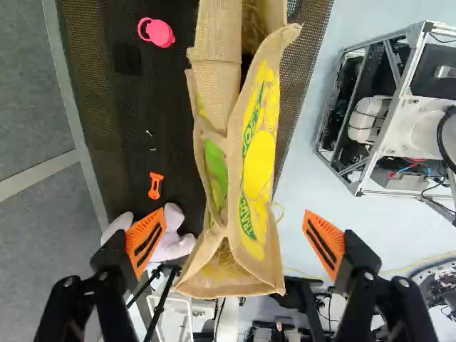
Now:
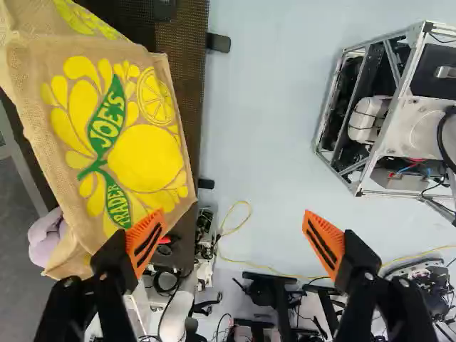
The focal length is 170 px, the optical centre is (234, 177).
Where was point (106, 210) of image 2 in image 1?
[240, 219]
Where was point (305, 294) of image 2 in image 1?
[330, 296]
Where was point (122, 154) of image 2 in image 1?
[248, 162]
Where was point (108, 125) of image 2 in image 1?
[250, 131]
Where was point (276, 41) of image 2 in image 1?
[326, 43]
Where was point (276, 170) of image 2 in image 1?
[313, 172]
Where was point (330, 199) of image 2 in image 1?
[365, 200]
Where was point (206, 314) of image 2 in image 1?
hidden
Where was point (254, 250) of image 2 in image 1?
[283, 252]
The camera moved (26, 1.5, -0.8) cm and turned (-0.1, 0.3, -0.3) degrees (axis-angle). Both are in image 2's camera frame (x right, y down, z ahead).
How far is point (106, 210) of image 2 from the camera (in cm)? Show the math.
Match in image 1: (240, 219)
Lens distortion: small
With the camera's turn undone = (240, 219) rotated by (0.1, -0.3, 0.3) degrees = (239, 219)
Disparity in x = 239 - 106 = 133 px
Pixels from centre = 239 - 234 = 5 px
Depth = (focal length * move right - pixels from centre * move ahead) / disparity = (170 * 26 - 5 * (-0.8)) / 133 = (4420 - (-4)) / 133 = 4424 / 133 = 33.3 cm
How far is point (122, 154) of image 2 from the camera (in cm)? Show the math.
Match in image 1: (248, 162)
Lens distortion: small
With the camera's turn undone = (248, 162) rotated by (0.1, -0.3, 0.3) degrees = (247, 162)
Disparity in x = 247 - 122 = 125 px
Pixels from centre = 247 - 234 = 13 px
Depth = (focal length * move right - pixels from centre * move ahead) / disparity = (170 * 26 - 13 * (-0.8)) / 125 = (4420 - (-10.4)) / 125 = 4430.4 / 125 = 35.4 cm
